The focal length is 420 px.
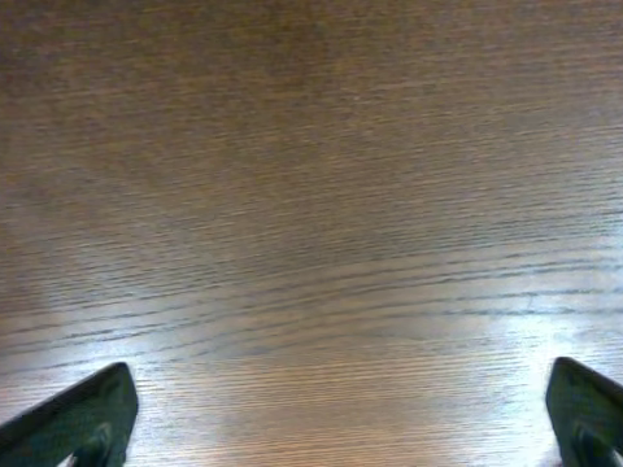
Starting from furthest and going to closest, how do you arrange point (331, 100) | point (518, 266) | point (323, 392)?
point (323, 392) > point (518, 266) > point (331, 100)

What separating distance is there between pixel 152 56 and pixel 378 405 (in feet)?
0.572

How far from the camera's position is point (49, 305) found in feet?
0.609

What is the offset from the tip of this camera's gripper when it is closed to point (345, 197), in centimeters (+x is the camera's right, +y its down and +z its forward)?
(0.7, -4.7, 6.5)

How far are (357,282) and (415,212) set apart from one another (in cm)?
3.8

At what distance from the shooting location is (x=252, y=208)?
0.536 ft

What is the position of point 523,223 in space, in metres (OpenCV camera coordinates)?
(0.084, -0.004, 0.160)

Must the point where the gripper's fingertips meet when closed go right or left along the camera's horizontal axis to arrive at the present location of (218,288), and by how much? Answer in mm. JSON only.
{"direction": "left", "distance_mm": 45}

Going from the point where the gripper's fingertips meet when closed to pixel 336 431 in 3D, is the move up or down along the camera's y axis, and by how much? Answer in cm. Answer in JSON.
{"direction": "down", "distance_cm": 6.4}

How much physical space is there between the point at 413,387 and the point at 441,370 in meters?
0.016

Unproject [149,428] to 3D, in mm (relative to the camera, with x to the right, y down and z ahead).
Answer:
(-79, 96, 212)

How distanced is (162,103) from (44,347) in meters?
0.124

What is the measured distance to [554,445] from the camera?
20.6cm

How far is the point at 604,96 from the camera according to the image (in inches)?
5.49

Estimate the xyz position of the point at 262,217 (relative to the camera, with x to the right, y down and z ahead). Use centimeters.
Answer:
(-1.8, -0.6, 16.5)

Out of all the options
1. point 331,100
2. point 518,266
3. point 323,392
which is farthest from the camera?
point 323,392

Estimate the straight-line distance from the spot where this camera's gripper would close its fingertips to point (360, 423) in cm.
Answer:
12.6

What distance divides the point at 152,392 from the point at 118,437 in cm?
12.1

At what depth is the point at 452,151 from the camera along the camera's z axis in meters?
0.150

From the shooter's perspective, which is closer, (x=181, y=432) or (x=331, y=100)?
(x=331, y=100)

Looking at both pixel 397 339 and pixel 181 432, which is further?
pixel 181 432

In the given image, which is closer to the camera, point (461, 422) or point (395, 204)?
point (395, 204)

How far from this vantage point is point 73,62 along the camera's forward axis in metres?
0.146

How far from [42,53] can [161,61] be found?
0.039 metres

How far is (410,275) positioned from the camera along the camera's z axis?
0.171m

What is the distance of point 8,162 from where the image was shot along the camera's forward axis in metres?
0.162

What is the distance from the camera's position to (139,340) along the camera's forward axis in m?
0.191
